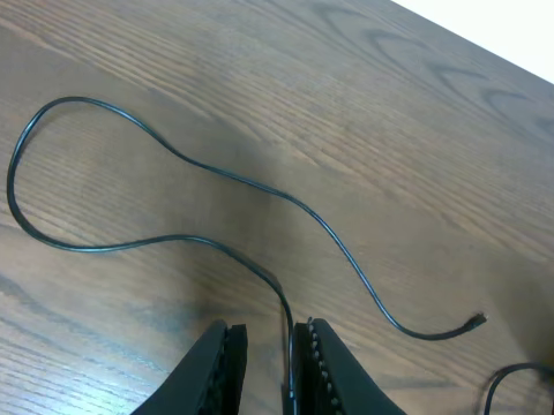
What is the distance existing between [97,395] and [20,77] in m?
0.32

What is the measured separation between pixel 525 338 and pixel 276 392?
310mm

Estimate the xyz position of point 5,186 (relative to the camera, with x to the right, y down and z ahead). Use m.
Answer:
(-0.250, -0.020, 0.337)

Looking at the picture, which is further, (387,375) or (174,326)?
(387,375)

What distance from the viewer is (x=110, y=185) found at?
0.37 m

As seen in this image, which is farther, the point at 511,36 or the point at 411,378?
the point at 511,36

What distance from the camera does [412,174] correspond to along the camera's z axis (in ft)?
1.58

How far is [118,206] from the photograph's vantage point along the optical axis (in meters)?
0.36

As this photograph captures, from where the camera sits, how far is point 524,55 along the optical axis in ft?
2.02

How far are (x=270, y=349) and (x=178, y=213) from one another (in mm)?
160

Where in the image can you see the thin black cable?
(176, 236)

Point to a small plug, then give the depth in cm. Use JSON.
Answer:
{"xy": [479, 319], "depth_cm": 43.2}

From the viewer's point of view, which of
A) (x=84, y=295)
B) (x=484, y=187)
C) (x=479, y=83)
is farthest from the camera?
(x=479, y=83)

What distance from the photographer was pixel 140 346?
32.4 centimetres

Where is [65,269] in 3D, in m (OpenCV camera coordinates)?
(-0.188, 0.055, 0.328)

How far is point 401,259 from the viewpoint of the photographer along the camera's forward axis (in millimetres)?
431

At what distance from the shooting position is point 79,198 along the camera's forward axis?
0.35 meters

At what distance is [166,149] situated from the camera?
15.61 inches

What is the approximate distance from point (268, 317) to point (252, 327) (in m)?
0.02
